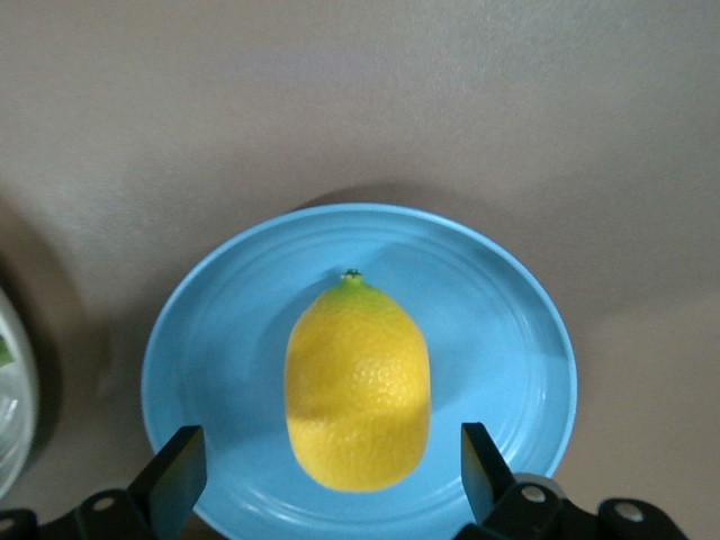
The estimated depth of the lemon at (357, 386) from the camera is 16.1 centimeters.
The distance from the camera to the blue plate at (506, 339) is 20.5 centimeters.
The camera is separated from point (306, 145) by 19.0 centimeters.
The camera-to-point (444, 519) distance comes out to 23.4 centimeters.
